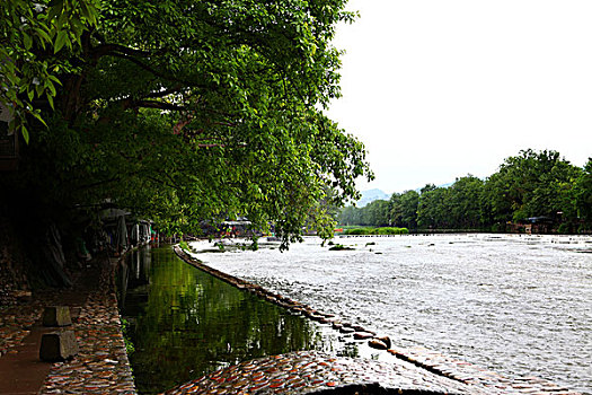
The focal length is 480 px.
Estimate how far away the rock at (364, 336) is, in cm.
790.6
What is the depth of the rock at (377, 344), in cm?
727.3
